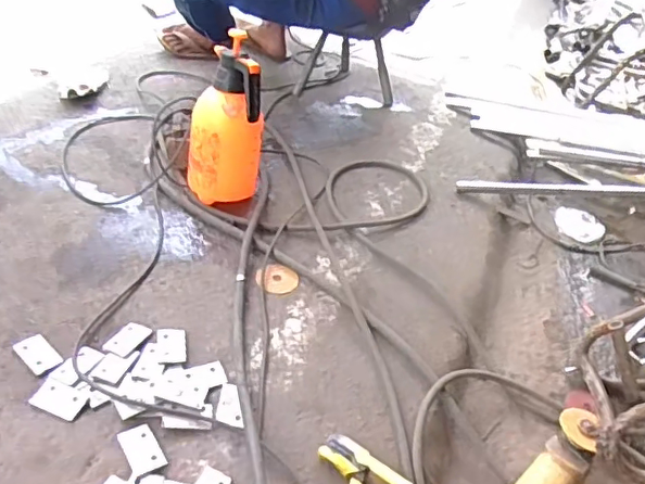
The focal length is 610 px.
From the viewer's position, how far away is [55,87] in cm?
152.9

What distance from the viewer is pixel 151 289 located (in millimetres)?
1027

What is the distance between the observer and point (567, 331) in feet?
3.854

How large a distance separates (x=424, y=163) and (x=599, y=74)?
1.032m

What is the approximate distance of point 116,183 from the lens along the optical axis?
1241mm

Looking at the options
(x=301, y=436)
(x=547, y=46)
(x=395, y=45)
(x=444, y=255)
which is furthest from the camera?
(x=547, y=46)

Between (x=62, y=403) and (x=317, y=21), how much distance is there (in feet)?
3.494

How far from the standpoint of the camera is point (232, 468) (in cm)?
79.2

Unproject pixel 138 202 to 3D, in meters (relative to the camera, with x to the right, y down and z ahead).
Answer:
(-0.364, -0.078, 1.206)

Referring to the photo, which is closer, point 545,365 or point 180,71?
point 545,365

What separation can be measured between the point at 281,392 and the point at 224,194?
44.4 cm

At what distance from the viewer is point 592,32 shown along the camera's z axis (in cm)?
239.9

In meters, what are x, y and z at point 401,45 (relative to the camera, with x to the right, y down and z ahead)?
(0.265, -0.664, 2.057)

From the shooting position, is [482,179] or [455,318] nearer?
[455,318]

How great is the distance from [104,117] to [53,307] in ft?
2.100

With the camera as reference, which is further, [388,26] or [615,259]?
[388,26]

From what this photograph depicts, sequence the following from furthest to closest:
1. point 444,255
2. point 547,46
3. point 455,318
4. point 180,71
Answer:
1. point 547,46
2. point 180,71
3. point 444,255
4. point 455,318

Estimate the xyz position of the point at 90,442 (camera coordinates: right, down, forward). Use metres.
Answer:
(-0.299, 0.258, 0.786)

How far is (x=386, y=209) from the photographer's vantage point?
1300mm

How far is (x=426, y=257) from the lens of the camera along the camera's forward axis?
3.904 ft

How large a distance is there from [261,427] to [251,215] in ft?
1.600

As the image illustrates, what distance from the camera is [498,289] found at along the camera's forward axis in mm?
1248

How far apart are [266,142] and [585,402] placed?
34.30 inches
